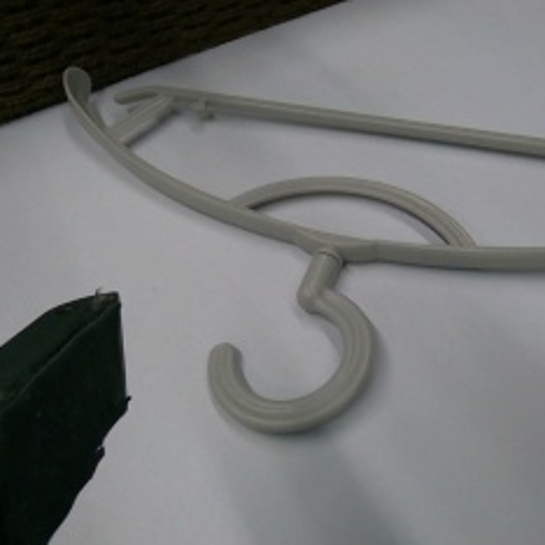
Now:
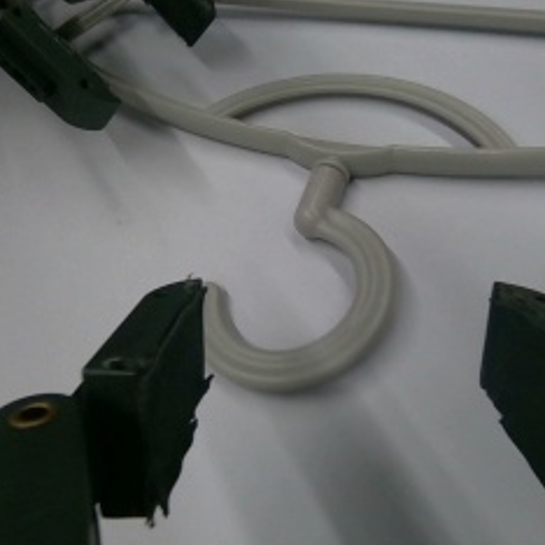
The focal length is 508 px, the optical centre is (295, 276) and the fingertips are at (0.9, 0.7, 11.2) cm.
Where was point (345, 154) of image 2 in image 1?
[340, 245]
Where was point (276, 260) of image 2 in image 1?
[281, 328]
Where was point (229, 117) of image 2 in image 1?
[247, 208]
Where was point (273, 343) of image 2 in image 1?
[276, 394]
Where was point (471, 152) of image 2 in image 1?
[442, 248]
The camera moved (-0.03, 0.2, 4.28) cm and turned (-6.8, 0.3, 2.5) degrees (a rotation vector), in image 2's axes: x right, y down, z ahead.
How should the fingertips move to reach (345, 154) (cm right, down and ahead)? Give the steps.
Match in image 1: (340, 245)
Lens distortion: small
Corrected for the turn = (340, 245) rotated by (6.8, -0.3, -2.5) degrees = (335, 182)
Disparity in y = 182 - 154 = 28 px
Pixels from centre = 182 - 276 = -94 px
Depth = (focal length * move down - pixels from centre * move ahead) / disparity = (508 * 0.2 - (-94) * 4.28) / 28 = (101.6 - (-402.32)) / 28 = 503.92 / 28 = 18.0 cm
Right of the camera = (x - centre x) * depth / focal length = (345 - 295) * 18.0 / 508 = 1.8 cm
Down from the camera = (y - centre y) * depth / focal length = (154 - 276) * 18.0 / 508 = -4.3 cm
From the fingertips = (right, down, depth) - fingertips = (1.8, -4.3, 18.0) - (0.9, 0.7, 11.2) = (0.9, -5.0, 6.8) cm
Between the fingers? no
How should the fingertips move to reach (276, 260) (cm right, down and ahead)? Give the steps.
Match in image 1: (281, 328)
Lens distortion: small
Corrected for the turn = (281, 328) rotated by (6.8, -0.3, -2.5) degrees = (279, 268)
Disparity in y = 268 - 260 = 8 px, too small to triangulate
Estimated depth ≈ 17.1 cm
Right of the camera = (x - centre x) * depth / focal length = (276 - 295) * 17.1 / 508 = -0.6 cm
Down from the camera = (y - centre y) * depth / focal length = (260 - 276) * 17.1 / 508 = -0.5 cm
From the fingertips = (right, down, depth) - fingertips = (-0.6, -0.5, 17.1) - (0.9, 0.7, 11.2) = (-1.5, -1.2, 5.9) cm
Between the fingers? no
